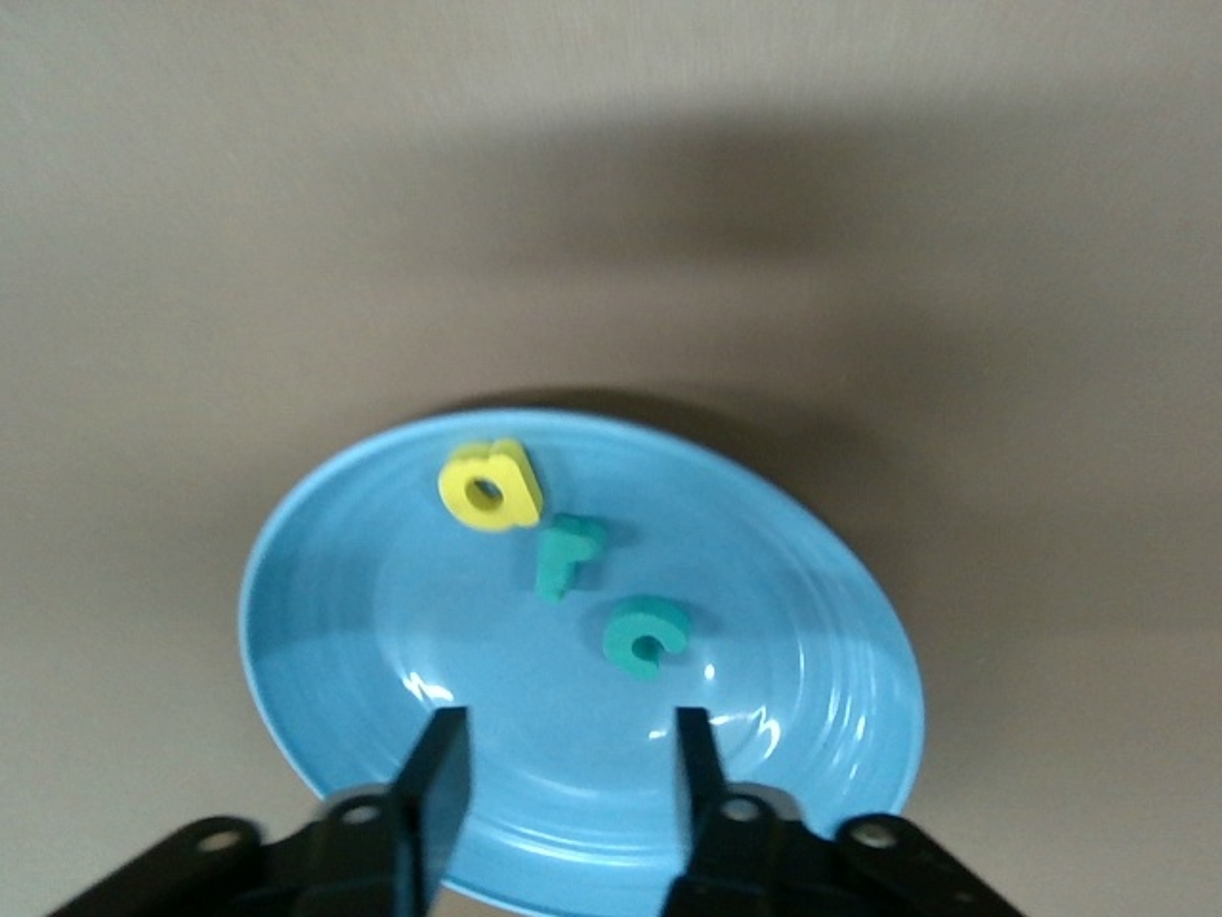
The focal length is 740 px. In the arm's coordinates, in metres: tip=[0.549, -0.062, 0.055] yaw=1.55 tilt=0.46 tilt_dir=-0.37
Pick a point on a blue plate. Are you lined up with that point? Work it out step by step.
Blue plate: pixel (388, 612)
Going straight down, the gripper lands at: (613, 584)
Offset right in the picture ~ -0.071 m
Offset up in the picture ~ -0.016 m
Picture right, in the arm's axes = (cos(yaw), sin(yaw)) = (cos(1.55), sin(1.55)) = (0.021, 1.000)
Picture up, in the arm's axes = (-sin(yaw), cos(yaw)) = (-1.000, 0.021)
Move = offset right * picture right + offset up * picture up = -0.071 * (0.021, 1.000) + (-0.016) * (-1.000, 0.021) = (0.015, -0.071) m
Target = tip + move = (0.549, -0.062) + (0.015, -0.071) = (0.564, -0.133) m
Distance to move = sqrt(0.015**2 + (-0.071)**2) = 0.073 m
Lined up (within 0.02 m)? 0.073 >= 0.02, so no
